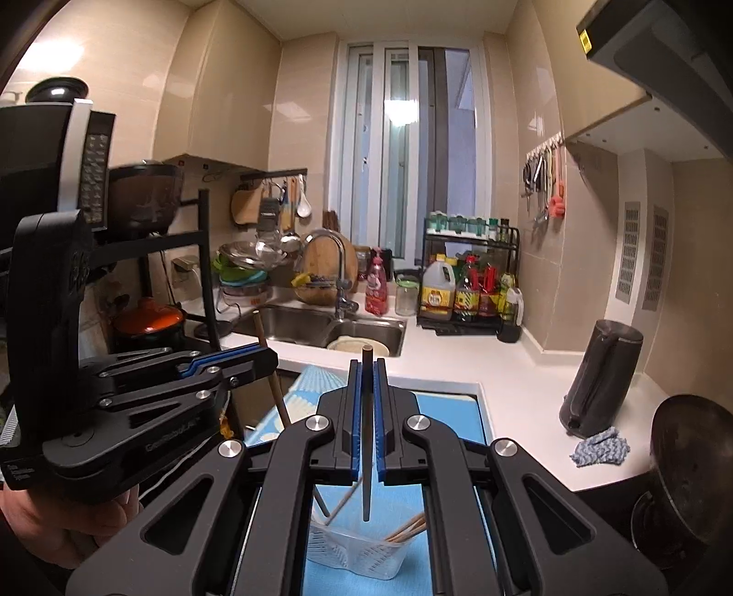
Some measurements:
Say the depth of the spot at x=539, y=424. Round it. 0.50 meters
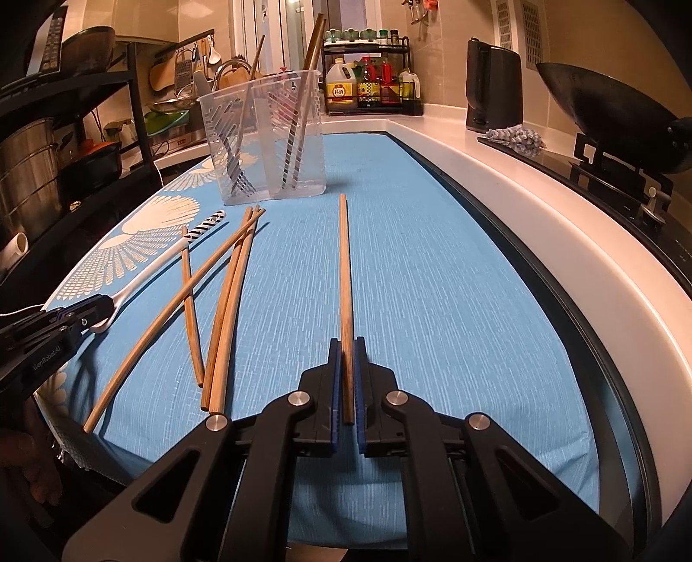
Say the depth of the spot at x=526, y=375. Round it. 0.11 meters
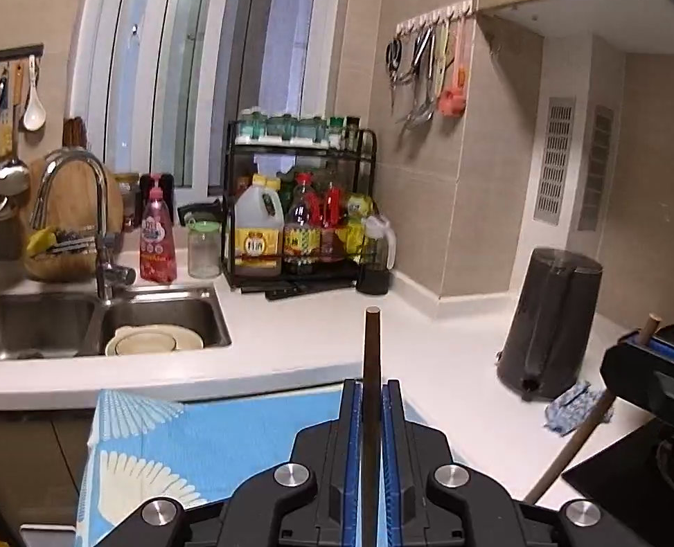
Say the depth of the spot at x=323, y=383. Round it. 0.74 meters
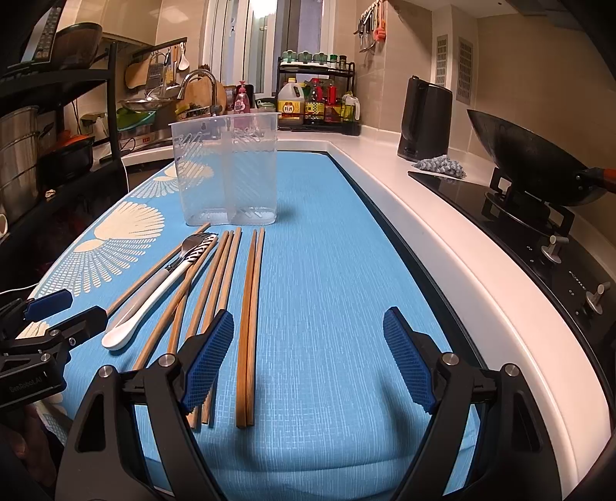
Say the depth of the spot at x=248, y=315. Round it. 0.19 meters
